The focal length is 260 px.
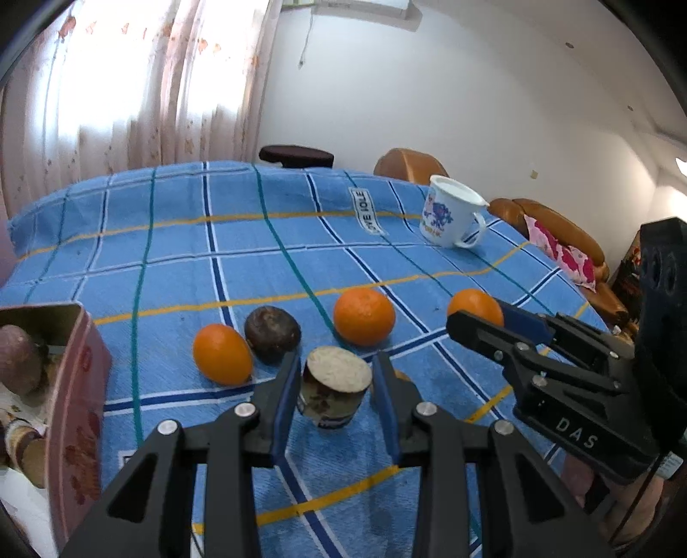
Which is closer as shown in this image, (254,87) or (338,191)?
(338,191)

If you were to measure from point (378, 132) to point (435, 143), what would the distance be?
53.8 cm

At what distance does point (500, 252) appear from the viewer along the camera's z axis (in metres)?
0.379

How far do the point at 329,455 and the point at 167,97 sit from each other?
1543mm

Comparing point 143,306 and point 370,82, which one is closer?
point 143,306

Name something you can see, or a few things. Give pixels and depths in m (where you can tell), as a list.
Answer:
- short cut stub (337, 389): 0.105 m
- open pink tin (73, 386)
- dark round fruit (272, 333): 0.164 m
- blue checked cloth (240, 258): 0.254 m

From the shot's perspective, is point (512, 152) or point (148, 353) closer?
point (148, 353)

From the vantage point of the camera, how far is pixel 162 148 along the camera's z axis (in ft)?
3.224

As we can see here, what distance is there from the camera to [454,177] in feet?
7.218

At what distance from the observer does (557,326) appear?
0.124m

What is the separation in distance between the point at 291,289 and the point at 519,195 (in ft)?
9.834

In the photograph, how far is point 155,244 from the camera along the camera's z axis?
0.798 ft

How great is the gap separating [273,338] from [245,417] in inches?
3.62

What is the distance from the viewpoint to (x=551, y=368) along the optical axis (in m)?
0.082

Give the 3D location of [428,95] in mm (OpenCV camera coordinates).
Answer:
(836, -1796, 1760)

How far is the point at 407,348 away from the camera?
20.3cm

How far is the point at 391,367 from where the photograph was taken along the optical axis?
10.5 cm

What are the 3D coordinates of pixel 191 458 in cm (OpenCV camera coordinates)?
(-4.6, 5.2, 6.2)
